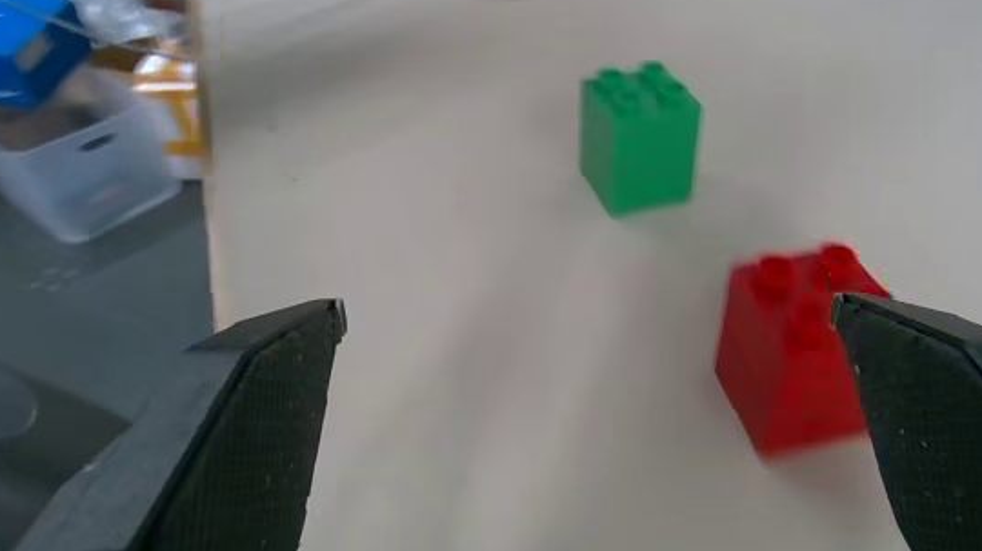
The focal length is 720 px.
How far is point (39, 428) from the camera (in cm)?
36.6
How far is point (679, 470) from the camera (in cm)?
17.3
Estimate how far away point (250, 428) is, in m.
0.072
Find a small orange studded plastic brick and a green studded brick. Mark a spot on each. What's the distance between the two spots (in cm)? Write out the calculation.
Small orange studded plastic brick: pixel (781, 364), depth ~ 15.5 cm
Green studded brick: pixel (639, 117), depth ~ 22.9 cm
Difference in the image plane ~ 7.2 cm
Depth difference = 22.9 - 15.5 = 7.4 cm
Total distance = sqrt(difference in the image plane**2 + depth difference**2) = sqrt(7.2**2 + 7.4**2) = 10.3 cm
